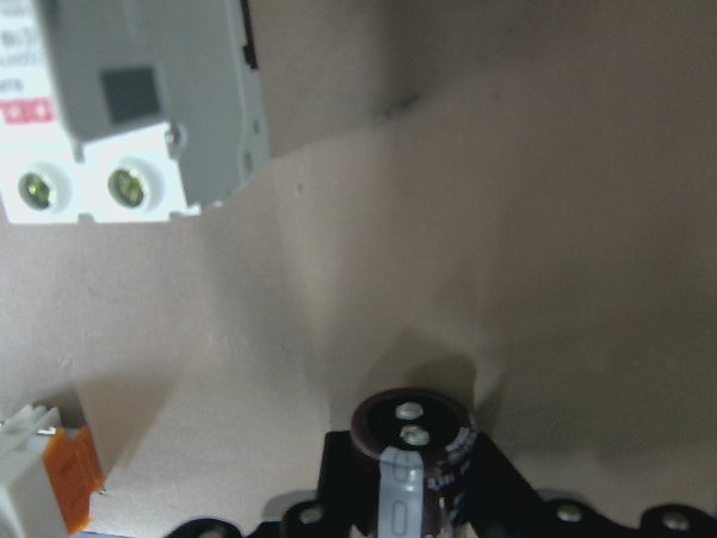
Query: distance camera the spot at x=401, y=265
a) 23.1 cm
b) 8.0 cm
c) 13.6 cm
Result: c) 13.6 cm
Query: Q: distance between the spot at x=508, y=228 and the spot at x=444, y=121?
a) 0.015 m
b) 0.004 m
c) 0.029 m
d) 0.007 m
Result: c) 0.029 m
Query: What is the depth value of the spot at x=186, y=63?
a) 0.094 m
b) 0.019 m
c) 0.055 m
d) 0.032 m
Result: a) 0.094 m
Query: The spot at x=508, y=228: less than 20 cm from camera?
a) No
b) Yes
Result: b) Yes
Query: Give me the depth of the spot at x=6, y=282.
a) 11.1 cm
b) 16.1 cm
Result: b) 16.1 cm
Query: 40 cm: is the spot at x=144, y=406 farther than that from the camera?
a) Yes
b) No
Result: b) No
